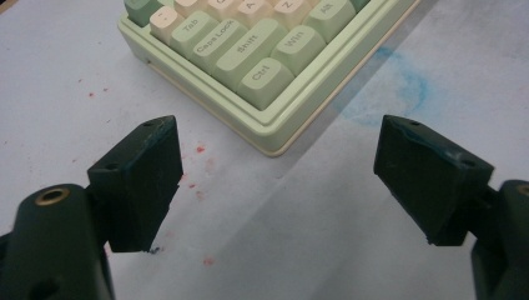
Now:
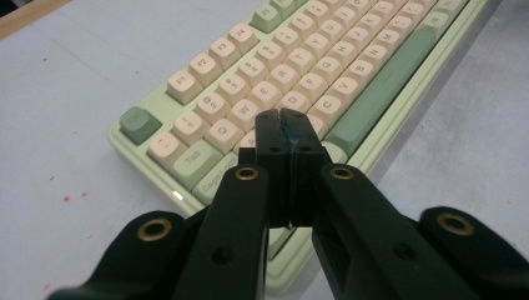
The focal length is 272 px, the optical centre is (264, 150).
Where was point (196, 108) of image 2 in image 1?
out of view
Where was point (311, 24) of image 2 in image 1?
out of view
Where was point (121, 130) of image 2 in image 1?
[129, 17]
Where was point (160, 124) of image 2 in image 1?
[162, 5]
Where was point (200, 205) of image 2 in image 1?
[196, 68]
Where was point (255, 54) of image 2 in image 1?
out of view
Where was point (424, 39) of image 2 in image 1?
out of view
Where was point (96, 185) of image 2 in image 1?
[115, 81]
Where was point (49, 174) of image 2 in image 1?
[77, 77]
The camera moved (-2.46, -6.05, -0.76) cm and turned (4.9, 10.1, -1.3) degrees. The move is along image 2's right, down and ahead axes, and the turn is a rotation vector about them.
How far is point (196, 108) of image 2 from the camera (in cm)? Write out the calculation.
In image 1: out of view, so can't triangulate
Depth ≈ 16.7 cm
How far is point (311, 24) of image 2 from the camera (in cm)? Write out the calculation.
In image 1: out of view, so can't triangulate
Depth ≈ 19.7 cm
